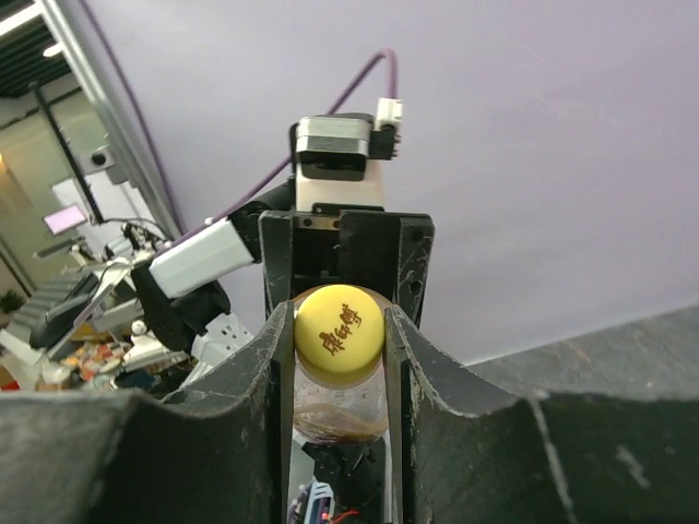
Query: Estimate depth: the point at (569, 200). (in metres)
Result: around 0.722 metres
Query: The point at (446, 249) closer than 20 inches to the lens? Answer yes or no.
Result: no
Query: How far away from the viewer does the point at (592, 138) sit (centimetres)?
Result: around 68.2 centimetres
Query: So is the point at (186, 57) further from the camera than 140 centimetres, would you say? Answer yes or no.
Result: no
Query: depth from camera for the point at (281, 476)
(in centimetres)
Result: around 10.7 centimetres
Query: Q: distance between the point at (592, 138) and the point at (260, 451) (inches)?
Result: around 30.1 inches
